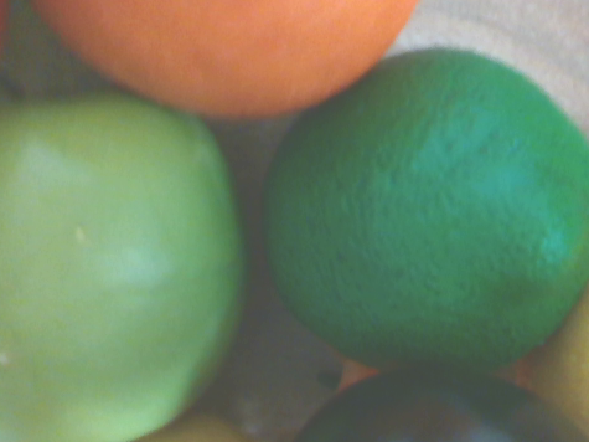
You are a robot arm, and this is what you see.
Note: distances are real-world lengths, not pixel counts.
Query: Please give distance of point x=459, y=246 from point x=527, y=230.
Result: 0.5 inches.
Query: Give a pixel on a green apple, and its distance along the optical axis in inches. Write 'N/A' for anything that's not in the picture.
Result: x=67, y=275, 5.5 inches
